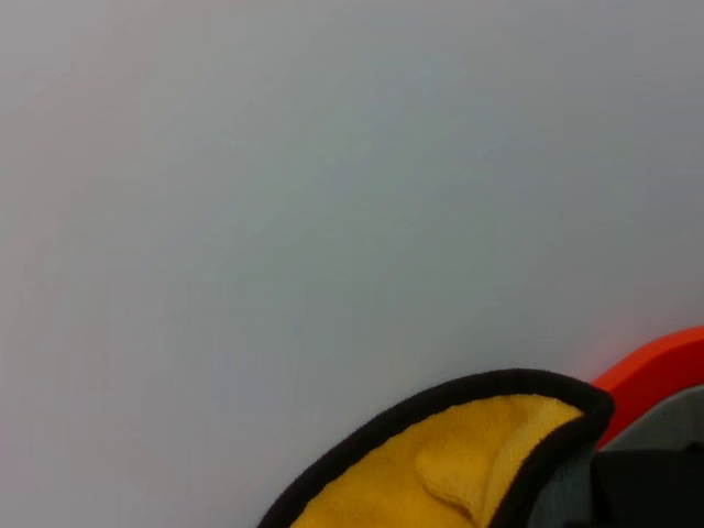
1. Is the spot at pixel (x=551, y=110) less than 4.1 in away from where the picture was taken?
Nope
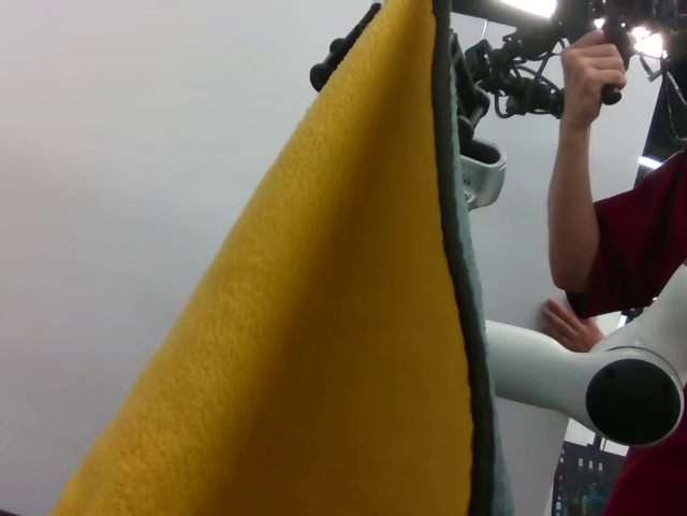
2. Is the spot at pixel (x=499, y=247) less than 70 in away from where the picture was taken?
Yep
